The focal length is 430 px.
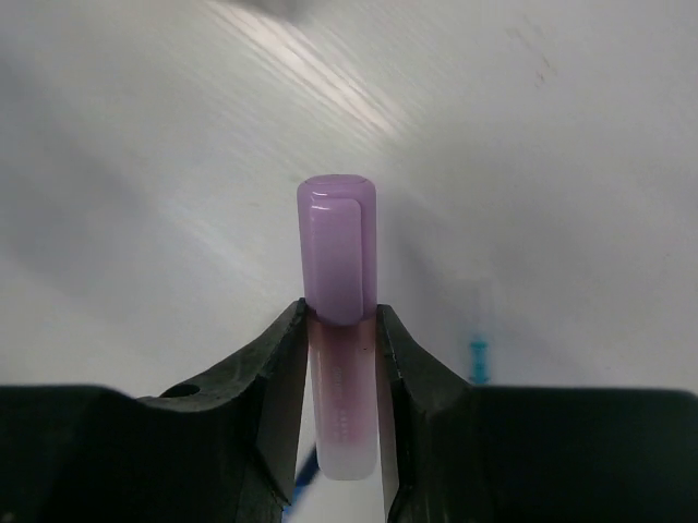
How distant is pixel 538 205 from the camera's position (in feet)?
0.590

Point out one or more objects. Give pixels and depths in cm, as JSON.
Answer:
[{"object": "lilac highlighter", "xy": [339, 262], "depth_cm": 12.5}]

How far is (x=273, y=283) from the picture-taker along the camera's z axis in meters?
0.201

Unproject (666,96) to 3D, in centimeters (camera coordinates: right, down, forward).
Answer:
(12.0, -6.3, 16.4)

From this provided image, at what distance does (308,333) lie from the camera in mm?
135

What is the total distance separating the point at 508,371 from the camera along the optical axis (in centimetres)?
20.1

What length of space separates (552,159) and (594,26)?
50 mm

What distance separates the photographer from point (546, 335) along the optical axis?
19.4 cm

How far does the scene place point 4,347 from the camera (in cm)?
22.7

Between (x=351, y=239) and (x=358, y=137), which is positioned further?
(x=358, y=137)

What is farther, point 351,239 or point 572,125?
point 572,125

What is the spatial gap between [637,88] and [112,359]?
272mm

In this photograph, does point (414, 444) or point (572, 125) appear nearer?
point (414, 444)

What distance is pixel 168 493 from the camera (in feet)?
0.156

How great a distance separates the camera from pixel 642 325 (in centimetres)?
18.9

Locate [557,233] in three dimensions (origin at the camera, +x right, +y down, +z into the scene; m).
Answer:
(0.085, -0.011, 0.182)

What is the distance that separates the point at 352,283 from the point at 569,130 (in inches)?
4.46

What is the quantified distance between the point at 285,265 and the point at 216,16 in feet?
0.353
